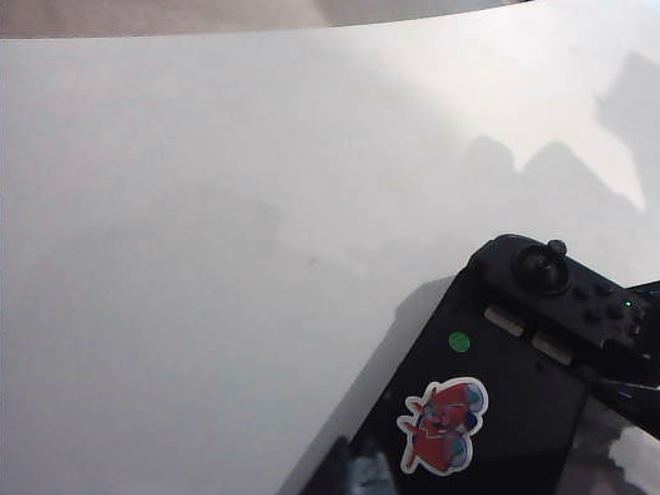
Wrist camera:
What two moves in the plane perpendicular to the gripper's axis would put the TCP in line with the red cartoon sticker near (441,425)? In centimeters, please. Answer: Go 2 cm to the right and 11 cm down.
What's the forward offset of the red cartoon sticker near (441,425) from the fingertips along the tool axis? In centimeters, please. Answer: About 10 cm.
